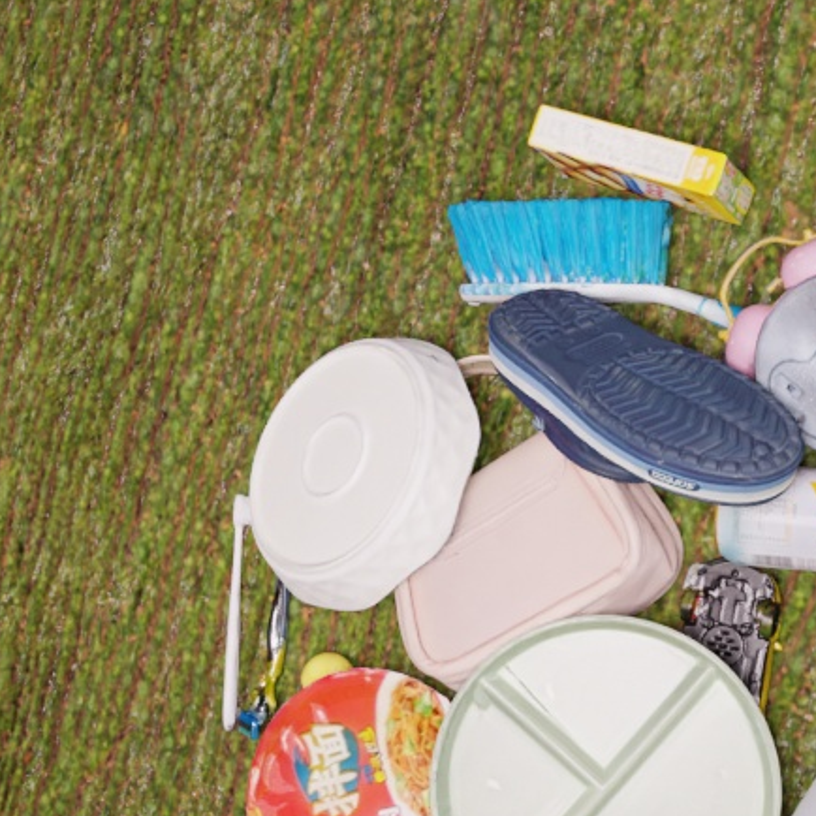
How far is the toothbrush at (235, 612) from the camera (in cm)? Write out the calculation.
Edge pixels: (243, 495), (229, 730)
True size across the view ≈ 18.0 cm
Apparent size = √((243 - 229)² + (730 - 495)²) = 235 px
Focal length ≈ 1730 px
Depth = focal length × true size / apparent size = 1730 × 18.0 / 235 = 132.5 cm
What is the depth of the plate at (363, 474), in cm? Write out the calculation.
Edge pixels: (363, 339), (363, 610)
True size across the view ≈ 19.3 cm
Apparent size = 610 - 339 = 271 px
Depth = focal length × true size / apparent size = 1730 × 19.3 / 271 = 123.2 cm
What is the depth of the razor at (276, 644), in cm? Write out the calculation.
Edge pixels: (290, 593), (247, 737)
True size across the view ≈ 11.4 cm
Apparent size = √((290 - 247)² + (737 - 593)²) = 150 px
Depth = focal length × true size / apparent size = 1730 × 11.4 / 150 = 131.5 cm
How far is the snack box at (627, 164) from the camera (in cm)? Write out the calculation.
Edge pixels: (530, 130), (753, 196)
True size across the view ≈ 16.0 cm
Apparent size = √((753 - 530)² + (196 - 130)²) = 233 px
Depth = focal length × true size / apparent size = 1730 × 16.0 / 233 = 118.8 cm
